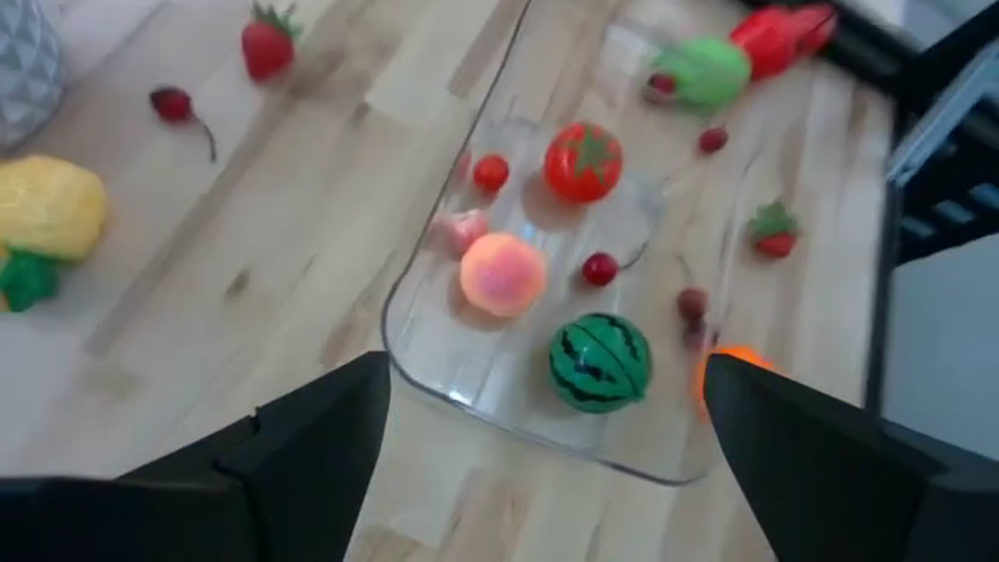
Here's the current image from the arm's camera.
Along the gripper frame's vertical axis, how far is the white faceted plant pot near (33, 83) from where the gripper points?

6.6 centimetres up

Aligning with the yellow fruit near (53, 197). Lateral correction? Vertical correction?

23.3 centimetres left, 1.2 centimetres up

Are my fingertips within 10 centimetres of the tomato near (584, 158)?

No

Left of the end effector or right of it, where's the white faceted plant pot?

Left

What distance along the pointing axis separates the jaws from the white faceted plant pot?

Approx. 19.8 centimetres

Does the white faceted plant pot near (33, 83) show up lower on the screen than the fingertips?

No

